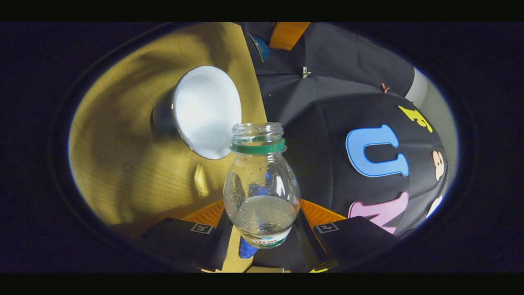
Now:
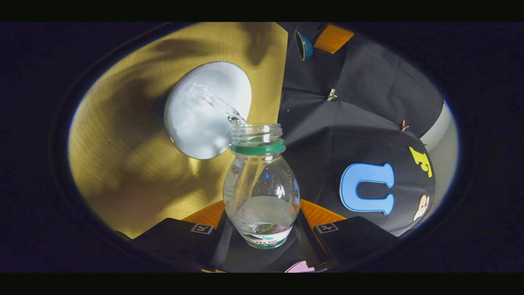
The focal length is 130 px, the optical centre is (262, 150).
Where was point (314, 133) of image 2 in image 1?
[303, 110]
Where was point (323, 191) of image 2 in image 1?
[333, 162]
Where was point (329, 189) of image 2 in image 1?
[339, 159]
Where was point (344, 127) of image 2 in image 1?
[330, 96]
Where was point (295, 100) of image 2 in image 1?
[273, 84]
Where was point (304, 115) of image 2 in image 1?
[287, 95]
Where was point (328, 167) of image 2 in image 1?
[327, 140]
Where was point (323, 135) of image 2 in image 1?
[312, 110]
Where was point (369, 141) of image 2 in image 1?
[359, 105]
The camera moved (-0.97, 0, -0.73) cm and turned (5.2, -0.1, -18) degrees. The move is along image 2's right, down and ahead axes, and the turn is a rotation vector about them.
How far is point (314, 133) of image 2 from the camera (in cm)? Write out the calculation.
Same point in image 1: (303, 110)
Lens distortion: too large to triangulate
Depth ≈ 55.8 cm
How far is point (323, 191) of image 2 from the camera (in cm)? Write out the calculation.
Same point in image 1: (333, 162)
Lens distortion: too large to triangulate
Depth ≈ 46.7 cm
